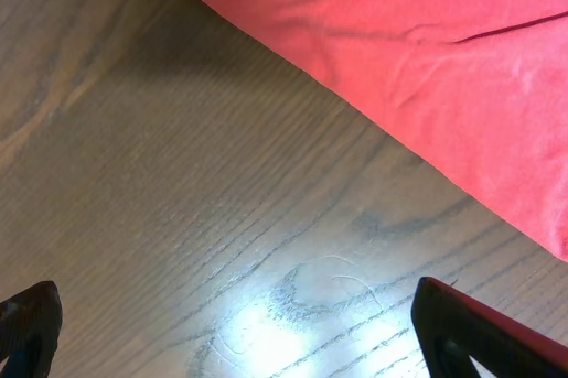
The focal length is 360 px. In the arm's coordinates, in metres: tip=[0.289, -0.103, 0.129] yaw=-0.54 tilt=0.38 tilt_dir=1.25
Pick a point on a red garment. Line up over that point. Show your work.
Red garment: at (453, 57)
Where the gripper would land: (253, 219)
Offset right in the picture: about 0.118 m
Offset up in the picture: about 0.100 m
Picture right, in the arm's axes = (cos(yaw), sin(yaw)) = (cos(-0.54), sin(-0.54)) = (0.858, -0.514)
Picture up, in the arm's axes = (-sin(yaw), cos(yaw)) = (0.514, 0.858)
Move = offset right * picture right + offset up * picture up = 0.118 * (0.858, -0.514) + 0.100 * (0.514, 0.858) = (0.153, 0.025) m
New position = tip + move = (0.289, -0.103) + (0.153, 0.025) = (0.442, -0.078) m
Distance to move = sqrt(0.153^2 + 0.025^2) = 0.155 m
Lined up before the move (within 0.02 m)? 0.155 >= 0.02, so no
